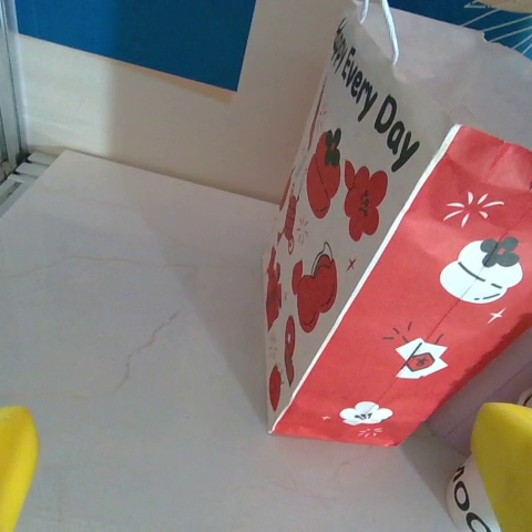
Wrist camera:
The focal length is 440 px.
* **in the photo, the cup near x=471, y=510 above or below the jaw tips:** below
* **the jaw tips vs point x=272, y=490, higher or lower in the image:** higher
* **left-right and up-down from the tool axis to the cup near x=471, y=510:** 15.6 centimetres to the right, 21.6 centimetres down
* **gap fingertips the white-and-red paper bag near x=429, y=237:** 14.6 centimetres
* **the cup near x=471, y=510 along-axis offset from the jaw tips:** 13.2 centimetres
